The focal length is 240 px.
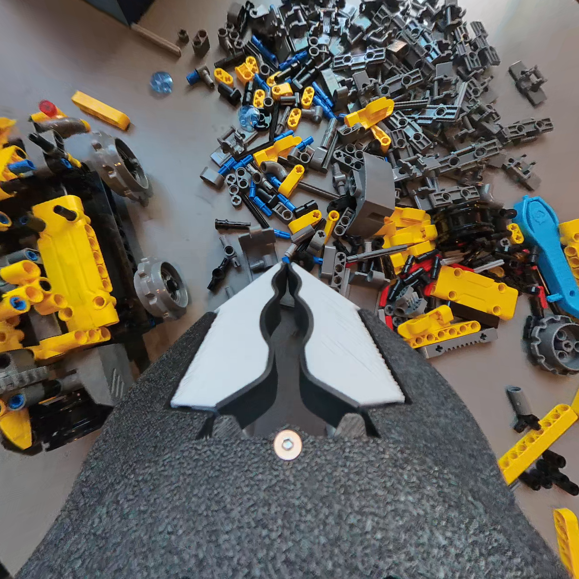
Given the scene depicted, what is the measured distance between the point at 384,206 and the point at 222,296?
4.83 inches

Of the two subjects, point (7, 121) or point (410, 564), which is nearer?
point (410, 564)

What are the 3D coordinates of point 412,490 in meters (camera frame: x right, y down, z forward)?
(0.023, 0.037, 0.045)

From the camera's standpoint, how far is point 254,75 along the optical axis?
17.8cm

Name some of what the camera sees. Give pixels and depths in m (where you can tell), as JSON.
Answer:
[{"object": "loose yellow beam", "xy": [100, 110], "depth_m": 0.167}, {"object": "long yellow beam", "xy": [536, 438], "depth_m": 0.159}, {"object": "vehicle", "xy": [72, 266], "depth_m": 0.124}, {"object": "small blue pin", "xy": [284, 259]}, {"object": "grey wheel", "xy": [558, 344], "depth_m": 0.163}]

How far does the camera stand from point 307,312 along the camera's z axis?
0.10 m

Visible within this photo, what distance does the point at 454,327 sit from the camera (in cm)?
16.3

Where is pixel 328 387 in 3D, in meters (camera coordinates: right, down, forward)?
(0.011, 0.027, 0.068)

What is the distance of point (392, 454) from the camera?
1.98 inches

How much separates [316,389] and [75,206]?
154 mm

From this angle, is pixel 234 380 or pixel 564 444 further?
pixel 564 444

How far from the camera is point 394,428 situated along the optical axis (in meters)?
0.06

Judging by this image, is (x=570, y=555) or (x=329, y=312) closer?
(x=329, y=312)

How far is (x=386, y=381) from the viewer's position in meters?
0.07

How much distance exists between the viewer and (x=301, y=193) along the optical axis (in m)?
0.18

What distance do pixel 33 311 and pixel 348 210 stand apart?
0.18 meters

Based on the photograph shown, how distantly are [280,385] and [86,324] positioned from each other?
113mm

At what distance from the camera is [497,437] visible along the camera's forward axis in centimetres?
16.4
